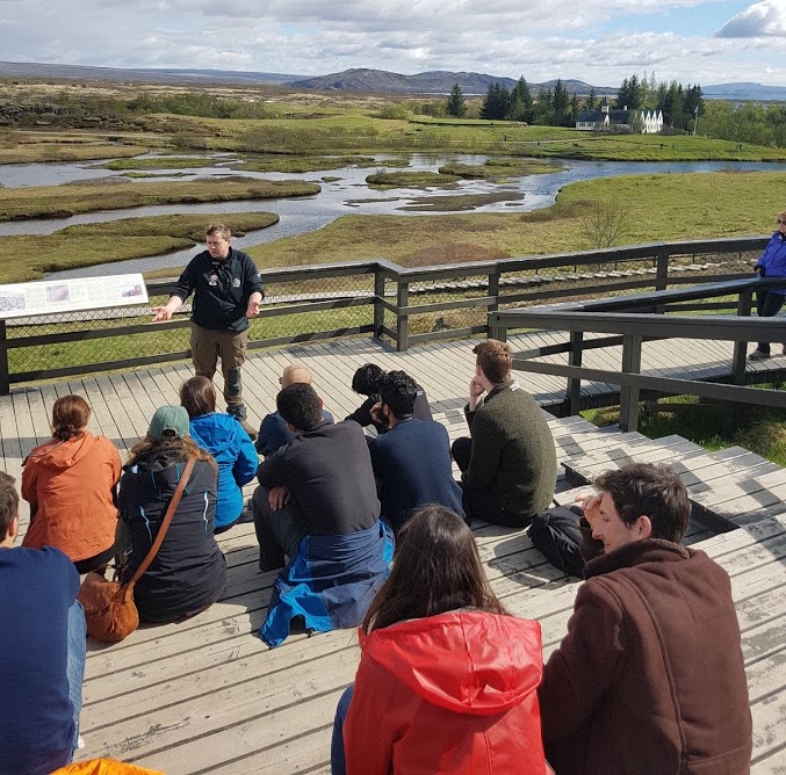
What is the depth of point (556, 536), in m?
3.938
